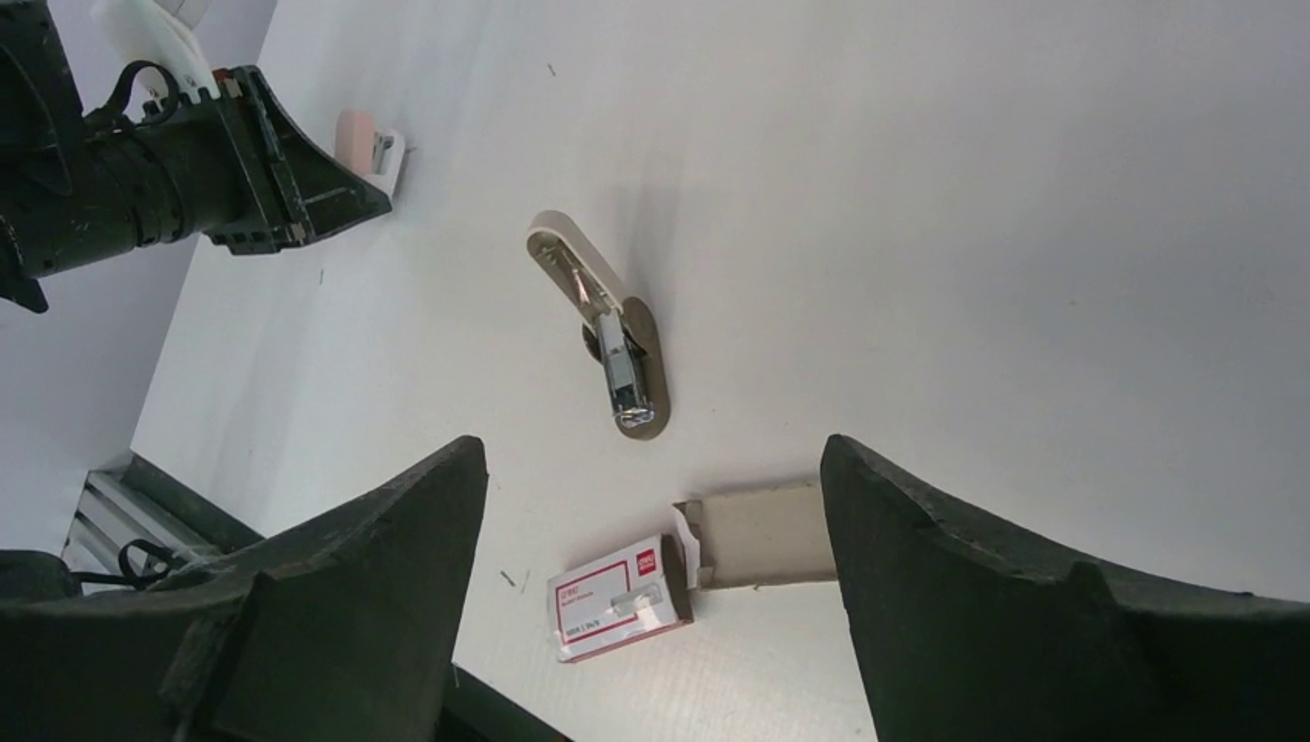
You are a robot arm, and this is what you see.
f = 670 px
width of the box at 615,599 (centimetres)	4
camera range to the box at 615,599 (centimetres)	29
